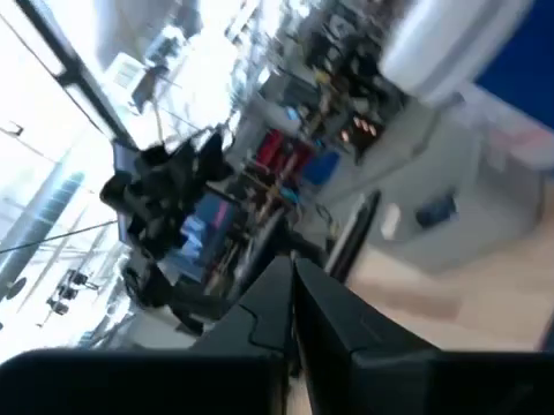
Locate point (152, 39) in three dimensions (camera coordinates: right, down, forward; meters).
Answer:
(-1.316, -1.776, 3.868)

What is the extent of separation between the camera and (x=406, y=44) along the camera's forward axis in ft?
0.868

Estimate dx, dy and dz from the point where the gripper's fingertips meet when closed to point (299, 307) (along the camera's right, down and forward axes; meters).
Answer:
(0.001, 0.005, -0.019)

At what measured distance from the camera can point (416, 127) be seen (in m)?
3.627

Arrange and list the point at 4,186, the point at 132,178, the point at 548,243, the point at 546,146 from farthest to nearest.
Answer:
1. the point at 4,186
2. the point at 132,178
3. the point at 548,243
4. the point at 546,146

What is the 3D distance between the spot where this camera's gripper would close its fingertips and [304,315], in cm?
2.2

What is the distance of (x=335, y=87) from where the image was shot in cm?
442.0

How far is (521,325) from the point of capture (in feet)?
1.079

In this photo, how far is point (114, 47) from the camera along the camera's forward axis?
11.667ft

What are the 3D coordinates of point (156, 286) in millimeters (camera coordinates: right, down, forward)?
(-257, 168, 777)

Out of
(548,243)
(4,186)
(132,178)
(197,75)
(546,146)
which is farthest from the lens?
(197,75)

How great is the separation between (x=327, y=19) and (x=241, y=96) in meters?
1.298

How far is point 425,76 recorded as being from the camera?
269 millimetres

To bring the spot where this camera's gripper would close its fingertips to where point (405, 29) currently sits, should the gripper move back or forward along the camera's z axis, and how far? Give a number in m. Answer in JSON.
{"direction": "forward", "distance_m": 0.163}

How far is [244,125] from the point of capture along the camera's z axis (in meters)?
4.726

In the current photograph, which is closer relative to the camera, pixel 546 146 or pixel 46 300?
pixel 546 146

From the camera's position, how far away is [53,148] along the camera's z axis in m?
3.565

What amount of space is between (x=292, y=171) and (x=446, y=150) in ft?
14.550

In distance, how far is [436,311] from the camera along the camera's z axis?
0.448 m

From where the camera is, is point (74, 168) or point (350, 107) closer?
point (74, 168)

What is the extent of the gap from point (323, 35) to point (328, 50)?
16.7cm

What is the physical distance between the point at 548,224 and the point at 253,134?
14.850ft

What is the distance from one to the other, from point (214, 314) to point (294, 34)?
4089 millimetres

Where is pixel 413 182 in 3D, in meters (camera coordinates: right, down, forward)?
(0.201, -0.037, 0.564)

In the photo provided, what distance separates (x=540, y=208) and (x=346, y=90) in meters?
4.300

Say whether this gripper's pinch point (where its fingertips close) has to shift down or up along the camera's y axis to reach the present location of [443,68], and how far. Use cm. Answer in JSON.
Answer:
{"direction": "up", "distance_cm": 11.4}

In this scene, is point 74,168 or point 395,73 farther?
point 74,168
